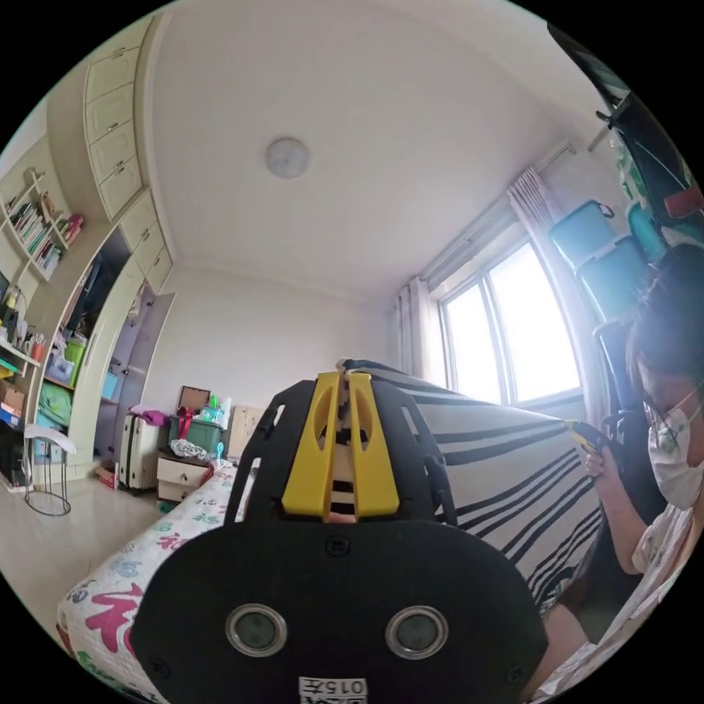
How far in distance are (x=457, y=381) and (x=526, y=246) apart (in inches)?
87.61

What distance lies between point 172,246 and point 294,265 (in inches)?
91.07

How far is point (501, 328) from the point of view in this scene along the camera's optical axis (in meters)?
2.608

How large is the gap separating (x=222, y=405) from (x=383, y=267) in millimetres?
3441

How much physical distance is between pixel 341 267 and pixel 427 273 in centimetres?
153.9

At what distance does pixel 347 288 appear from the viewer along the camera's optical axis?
4.354 meters

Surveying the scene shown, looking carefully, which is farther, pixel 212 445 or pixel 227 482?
pixel 212 445

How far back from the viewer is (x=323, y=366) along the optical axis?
3.648m

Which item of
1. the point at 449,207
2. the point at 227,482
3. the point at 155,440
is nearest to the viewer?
the point at 227,482

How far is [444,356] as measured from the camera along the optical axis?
3458mm

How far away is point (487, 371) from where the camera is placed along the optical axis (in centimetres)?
273.3

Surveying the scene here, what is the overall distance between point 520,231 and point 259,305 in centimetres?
424.4

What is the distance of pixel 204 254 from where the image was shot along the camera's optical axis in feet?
11.069

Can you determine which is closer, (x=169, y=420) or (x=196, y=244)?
(x=169, y=420)

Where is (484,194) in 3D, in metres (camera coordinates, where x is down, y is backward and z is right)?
(-2.230, -2.431, 1.850)

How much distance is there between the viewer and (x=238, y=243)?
3.284 m

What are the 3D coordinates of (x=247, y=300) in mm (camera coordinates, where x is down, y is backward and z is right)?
(-911, -3643, -1801)

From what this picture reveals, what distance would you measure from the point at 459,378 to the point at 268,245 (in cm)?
369.3

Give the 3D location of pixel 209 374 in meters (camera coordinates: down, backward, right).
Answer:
(0.300, -2.964, -2.134)

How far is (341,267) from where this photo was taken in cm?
387.3

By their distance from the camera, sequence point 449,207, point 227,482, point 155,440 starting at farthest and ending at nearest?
point 449,207
point 155,440
point 227,482

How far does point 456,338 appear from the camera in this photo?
134.50 inches
